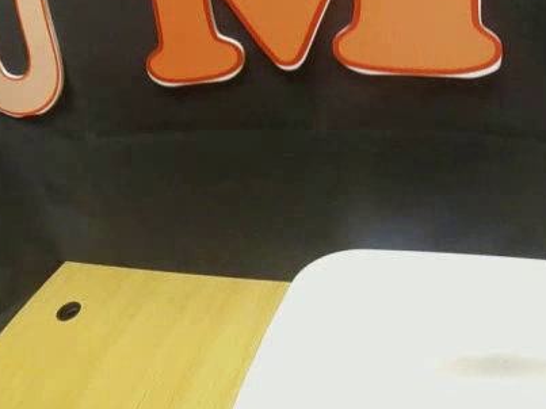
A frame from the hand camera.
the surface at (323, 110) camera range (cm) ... 44
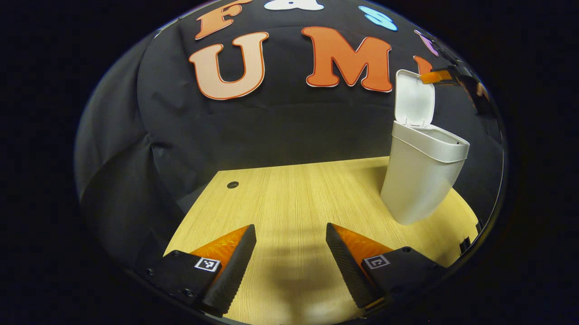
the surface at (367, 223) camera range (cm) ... 35
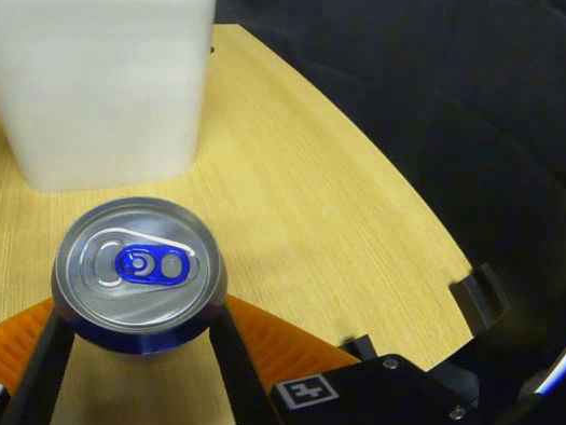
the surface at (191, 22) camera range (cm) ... 18
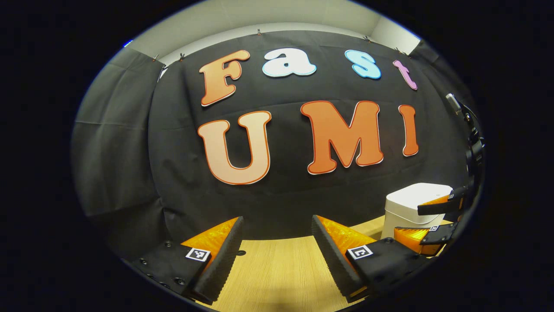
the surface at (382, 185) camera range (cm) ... 47
